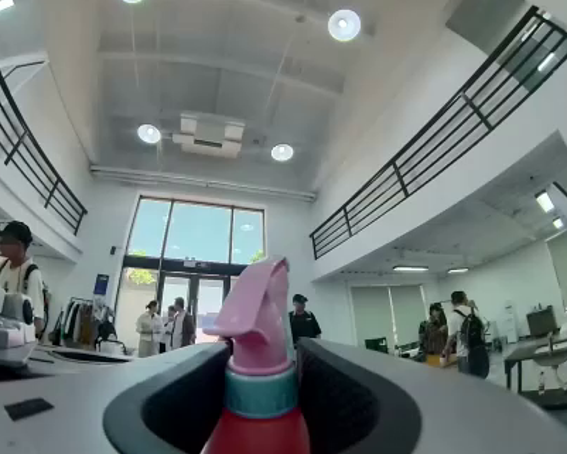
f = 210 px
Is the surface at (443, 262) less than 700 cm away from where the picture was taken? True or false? true
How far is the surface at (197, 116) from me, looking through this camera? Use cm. It's 364.4 cm away.
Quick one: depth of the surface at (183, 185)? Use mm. Maybe 4825 mm.
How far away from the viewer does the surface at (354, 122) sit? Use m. 3.858 m from the camera.
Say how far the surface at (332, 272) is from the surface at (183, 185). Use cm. ~396.0 cm
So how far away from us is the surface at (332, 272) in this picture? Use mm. Depth: 4134 mm.
